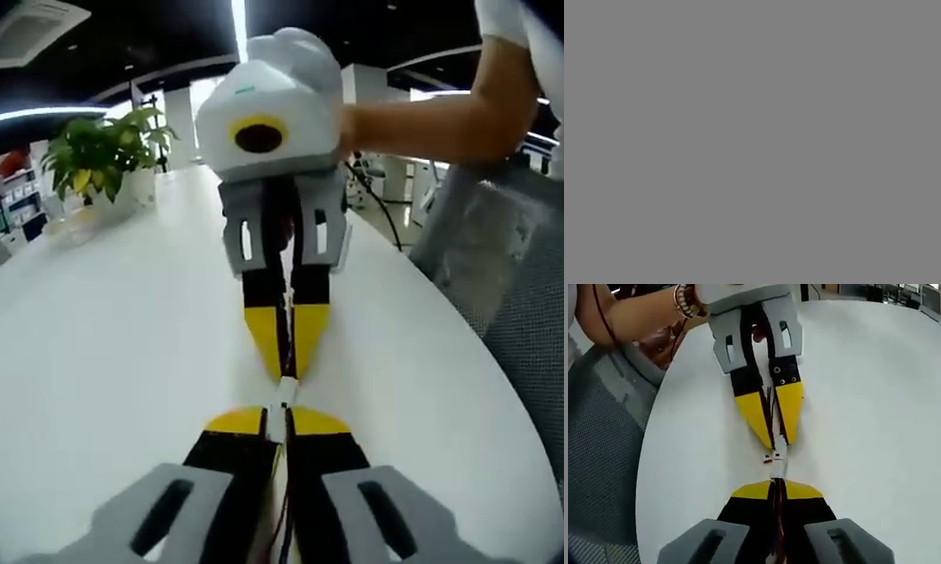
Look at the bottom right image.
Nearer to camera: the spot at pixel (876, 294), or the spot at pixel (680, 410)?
The spot at pixel (680, 410).
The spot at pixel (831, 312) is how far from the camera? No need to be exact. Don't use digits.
Three hundred fifty-four millimetres.
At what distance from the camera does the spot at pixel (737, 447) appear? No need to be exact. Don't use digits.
One hundred sixty-nine millimetres.
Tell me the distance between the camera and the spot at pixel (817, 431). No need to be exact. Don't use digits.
One hundred fifty-eight millimetres.
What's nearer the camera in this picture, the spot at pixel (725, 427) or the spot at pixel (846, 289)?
The spot at pixel (725, 427).
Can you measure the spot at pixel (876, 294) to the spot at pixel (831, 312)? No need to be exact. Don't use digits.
Four thousand six hundred forty millimetres.
